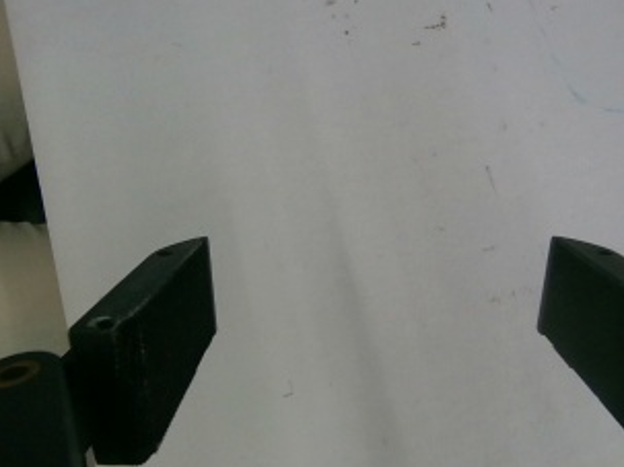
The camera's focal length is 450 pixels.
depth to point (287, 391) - 8.8in
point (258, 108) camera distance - 9.9in
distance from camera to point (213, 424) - 8.7in
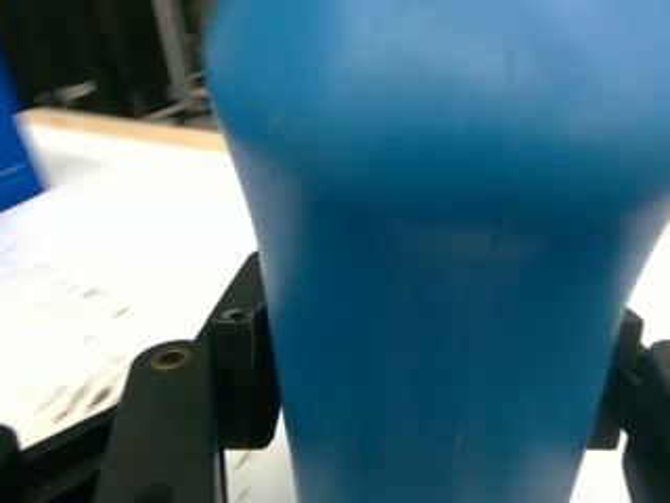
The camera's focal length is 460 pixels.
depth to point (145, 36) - 86.0in
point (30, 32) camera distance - 55.3in
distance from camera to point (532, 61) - 1.4in
